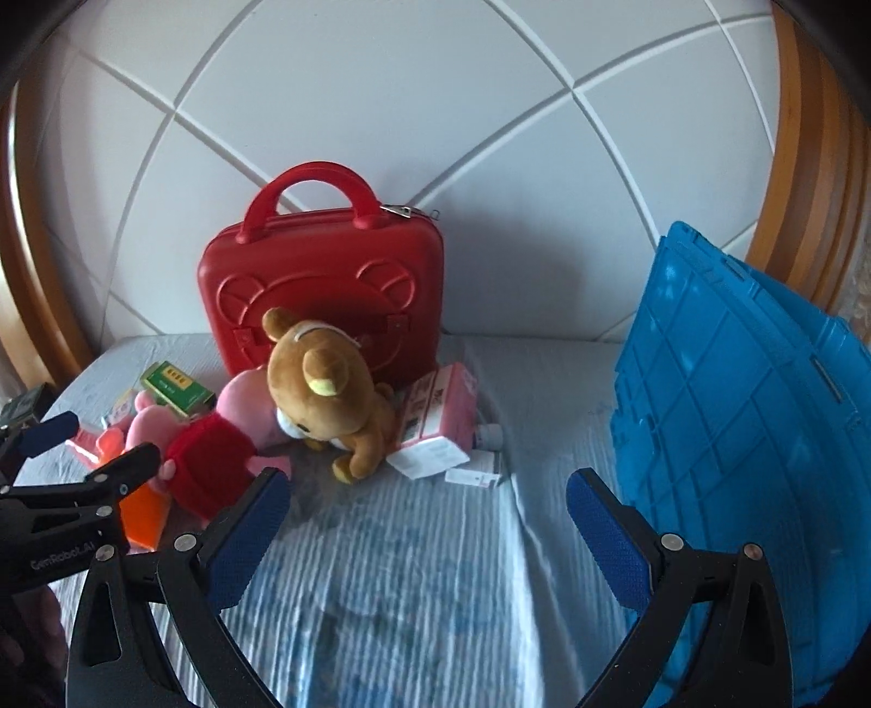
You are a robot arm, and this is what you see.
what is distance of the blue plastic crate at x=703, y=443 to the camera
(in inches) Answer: 6.6in
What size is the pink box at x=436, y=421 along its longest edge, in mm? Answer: 135mm
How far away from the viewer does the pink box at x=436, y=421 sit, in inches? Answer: 13.1in
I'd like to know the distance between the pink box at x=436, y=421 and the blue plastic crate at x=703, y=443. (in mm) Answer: 243mm
